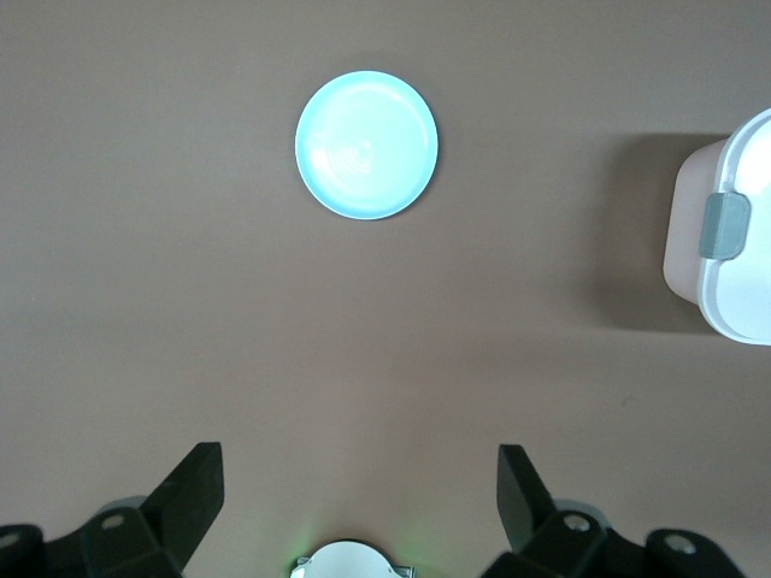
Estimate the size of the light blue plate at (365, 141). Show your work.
Actual size ≈ 18.6 cm
Edges: (366, 71), (366, 219)
Apparent size = 219 − 71 = 148 px
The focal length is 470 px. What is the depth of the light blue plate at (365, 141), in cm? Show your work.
Depth = focal length × actual size ÷ apparent size = 470 × 18.6 ÷ 148 = 59.1 cm
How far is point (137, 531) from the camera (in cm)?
10.1
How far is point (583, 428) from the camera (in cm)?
66.9
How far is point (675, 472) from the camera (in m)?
0.67
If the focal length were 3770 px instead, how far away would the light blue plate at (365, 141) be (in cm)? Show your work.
Depth = focal length × actual size ÷ apparent size = 3770 × 18.6 ÷ 148 = 473.8 cm
